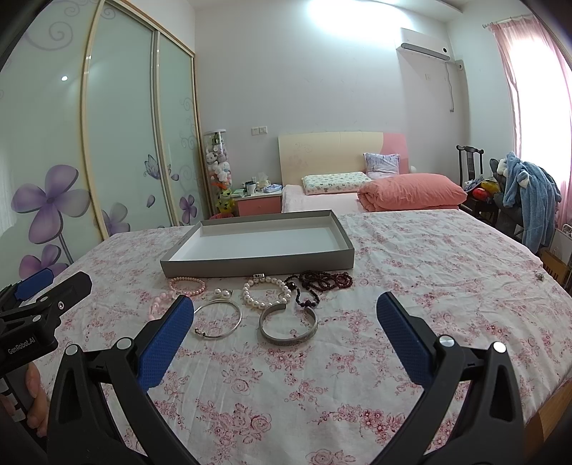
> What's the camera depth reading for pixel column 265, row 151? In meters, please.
2.292 meters
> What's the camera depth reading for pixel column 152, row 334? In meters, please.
0.070 meters
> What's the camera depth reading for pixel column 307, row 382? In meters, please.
0.165 meters
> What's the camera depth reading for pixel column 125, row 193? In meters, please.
1.097 meters
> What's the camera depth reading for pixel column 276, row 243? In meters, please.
0.440 meters
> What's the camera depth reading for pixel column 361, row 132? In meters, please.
2.136 meters
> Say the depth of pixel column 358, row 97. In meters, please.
2.038 meters
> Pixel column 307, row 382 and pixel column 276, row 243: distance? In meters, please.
0.299 meters
